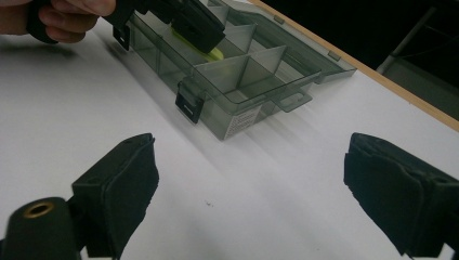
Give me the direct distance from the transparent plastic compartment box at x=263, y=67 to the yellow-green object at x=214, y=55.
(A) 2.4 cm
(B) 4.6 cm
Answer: B
